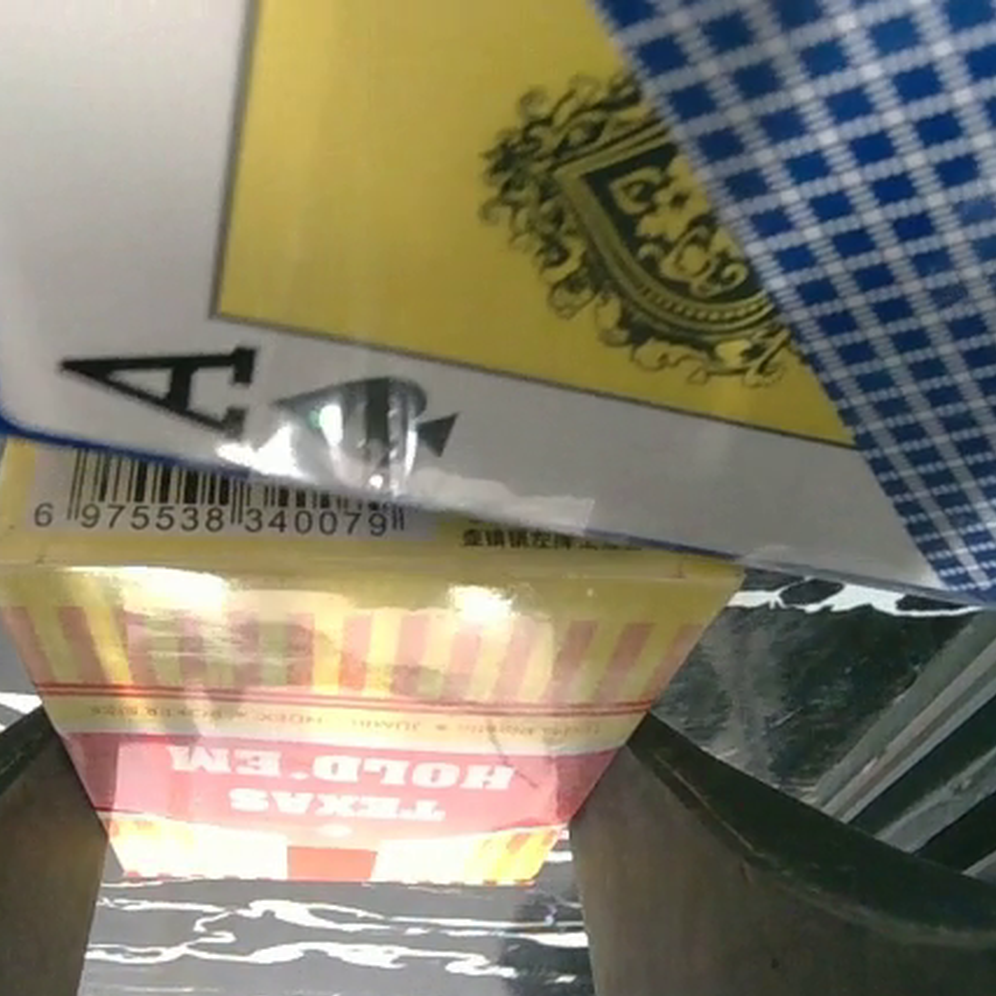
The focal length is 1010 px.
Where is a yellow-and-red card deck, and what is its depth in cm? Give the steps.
Position in the image: (346, 677)
Endpoints: (18, 648), (613, 751)
Apparent size = √((613 − 18)² + (751 − 648)²) = 604 px
Real size ≈ 6.3 cm
Distance from the camera = focal length × real size / apparent size = 1010 × 6.3 / 604 = 10.5 cm
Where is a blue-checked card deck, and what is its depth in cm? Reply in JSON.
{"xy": [994, 236], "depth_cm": 5.7}
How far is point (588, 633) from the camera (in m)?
0.091
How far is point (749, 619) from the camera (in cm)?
13.1
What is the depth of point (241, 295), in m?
0.064
